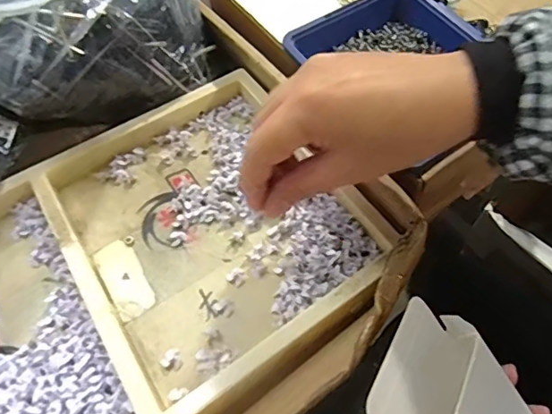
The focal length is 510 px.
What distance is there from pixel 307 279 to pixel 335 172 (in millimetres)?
88

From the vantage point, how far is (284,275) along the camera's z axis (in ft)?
1.040

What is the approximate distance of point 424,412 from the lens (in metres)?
0.254

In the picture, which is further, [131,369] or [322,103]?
[131,369]

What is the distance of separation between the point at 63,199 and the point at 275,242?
0.487ft

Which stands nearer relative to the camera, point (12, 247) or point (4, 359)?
point (4, 359)

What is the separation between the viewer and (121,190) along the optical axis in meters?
0.361

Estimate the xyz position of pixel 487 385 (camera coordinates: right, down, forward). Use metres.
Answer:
(0.108, 0.090, 0.265)

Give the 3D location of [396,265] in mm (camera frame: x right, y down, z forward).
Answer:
(68, 32, 288)

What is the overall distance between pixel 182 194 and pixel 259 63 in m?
0.106

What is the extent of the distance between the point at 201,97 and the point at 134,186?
8.1 cm

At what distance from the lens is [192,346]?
30.1cm

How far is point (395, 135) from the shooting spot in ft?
0.747

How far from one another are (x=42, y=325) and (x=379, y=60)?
23.8cm

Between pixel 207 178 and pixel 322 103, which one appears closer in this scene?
pixel 322 103

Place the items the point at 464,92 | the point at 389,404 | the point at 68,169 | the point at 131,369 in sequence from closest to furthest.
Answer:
the point at 464,92 < the point at 389,404 < the point at 131,369 < the point at 68,169

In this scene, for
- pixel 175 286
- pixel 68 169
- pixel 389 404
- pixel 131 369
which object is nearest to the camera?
pixel 389 404

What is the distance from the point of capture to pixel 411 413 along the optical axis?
9.72 inches

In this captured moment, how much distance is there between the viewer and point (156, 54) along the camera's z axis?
35.9cm

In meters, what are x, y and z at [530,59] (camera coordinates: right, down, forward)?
(0.111, -0.064, 0.205)

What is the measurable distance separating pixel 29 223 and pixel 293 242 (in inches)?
6.71

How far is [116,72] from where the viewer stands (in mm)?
351

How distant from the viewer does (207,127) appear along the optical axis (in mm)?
381
